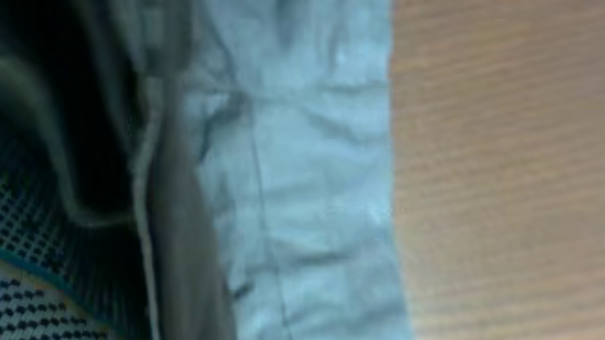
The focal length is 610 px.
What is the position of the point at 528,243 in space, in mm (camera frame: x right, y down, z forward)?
(85, 29, 253)

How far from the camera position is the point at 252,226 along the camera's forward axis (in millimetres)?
205

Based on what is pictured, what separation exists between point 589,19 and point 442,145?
6.2 cm

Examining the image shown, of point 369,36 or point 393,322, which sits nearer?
point 369,36

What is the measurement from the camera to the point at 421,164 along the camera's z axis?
0.232 m

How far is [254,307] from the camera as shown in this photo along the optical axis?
0.211 m

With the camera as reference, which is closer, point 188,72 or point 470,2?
point 188,72

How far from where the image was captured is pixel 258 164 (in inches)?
7.88

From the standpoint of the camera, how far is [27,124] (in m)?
0.171

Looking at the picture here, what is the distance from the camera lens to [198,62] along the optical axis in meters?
0.184

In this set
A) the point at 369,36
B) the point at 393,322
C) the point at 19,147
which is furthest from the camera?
the point at 393,322

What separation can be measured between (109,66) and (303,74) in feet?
0.194

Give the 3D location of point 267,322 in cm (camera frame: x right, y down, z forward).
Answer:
(-1.3, 5.4, 21.4)

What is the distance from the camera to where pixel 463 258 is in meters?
0.248

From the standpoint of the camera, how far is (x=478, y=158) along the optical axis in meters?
0.237

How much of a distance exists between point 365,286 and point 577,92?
0.330ft

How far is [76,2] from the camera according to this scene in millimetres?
172

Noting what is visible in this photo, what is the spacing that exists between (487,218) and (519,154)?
0.084 feet

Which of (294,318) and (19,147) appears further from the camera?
(294,318)

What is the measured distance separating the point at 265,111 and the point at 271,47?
0.76 inches

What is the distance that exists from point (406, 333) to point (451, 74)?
0.092m

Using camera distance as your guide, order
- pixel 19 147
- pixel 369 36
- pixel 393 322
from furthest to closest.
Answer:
1. pixel 393 322
2. pixel 369 36
3. pixel 19 147

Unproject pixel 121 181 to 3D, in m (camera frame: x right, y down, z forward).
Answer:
(-0.056, 0.003, 0.182)
